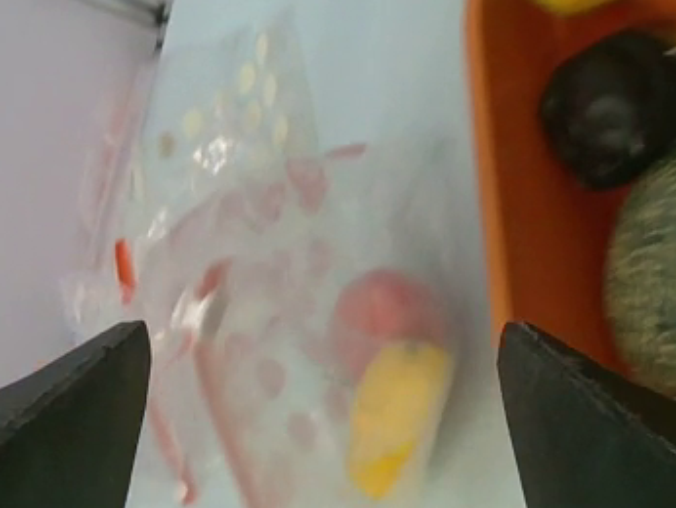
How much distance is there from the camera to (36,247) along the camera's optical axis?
813 mm

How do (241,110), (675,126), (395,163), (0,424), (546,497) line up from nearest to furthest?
(0,424) < (546,497) < (675,126) < (395,163) < (241,110)

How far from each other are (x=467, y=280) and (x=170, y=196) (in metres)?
0.348

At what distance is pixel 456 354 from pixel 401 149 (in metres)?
0.149

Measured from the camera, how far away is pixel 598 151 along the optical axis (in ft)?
0.911

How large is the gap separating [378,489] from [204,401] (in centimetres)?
25.4

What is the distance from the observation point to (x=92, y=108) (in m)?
0.837

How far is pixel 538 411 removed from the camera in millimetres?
131

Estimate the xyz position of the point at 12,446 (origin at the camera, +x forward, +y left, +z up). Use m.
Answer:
(0.086, 0.037, -0.022)

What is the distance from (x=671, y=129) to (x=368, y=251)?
28.6 centimetres

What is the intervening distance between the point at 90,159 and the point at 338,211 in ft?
1.334

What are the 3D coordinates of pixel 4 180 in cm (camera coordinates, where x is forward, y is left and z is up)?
(78.0, 34.8, 7.4)

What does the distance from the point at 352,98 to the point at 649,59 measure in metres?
0.316

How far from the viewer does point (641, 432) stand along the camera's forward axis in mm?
93

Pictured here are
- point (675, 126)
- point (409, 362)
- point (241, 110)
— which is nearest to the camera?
point (675, 126)

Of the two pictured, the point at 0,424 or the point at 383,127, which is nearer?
the point at 0,424

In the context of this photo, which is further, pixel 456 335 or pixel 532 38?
pixel 456 335

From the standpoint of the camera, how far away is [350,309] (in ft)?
1.436

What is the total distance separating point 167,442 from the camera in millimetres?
638

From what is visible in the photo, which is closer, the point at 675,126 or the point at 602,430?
the point at 602,430

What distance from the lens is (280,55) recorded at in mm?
642

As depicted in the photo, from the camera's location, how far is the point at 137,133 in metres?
0.800

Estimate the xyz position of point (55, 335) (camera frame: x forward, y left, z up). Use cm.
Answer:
(84.3, 31.6, -9.2)
